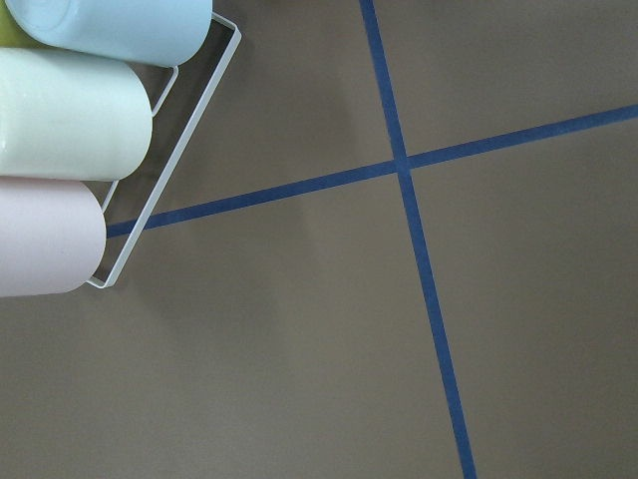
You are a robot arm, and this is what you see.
The range from the camera to the spot at pixel (270, 415) is 14.3 inches.
Measured in 3D, the distance from the spot at pixel (270, 415) to the spot at pixel (620, 139) is 13.3 inches.
The distance between the lens and the spot at pixel (268, 118) is 14.1 inches.
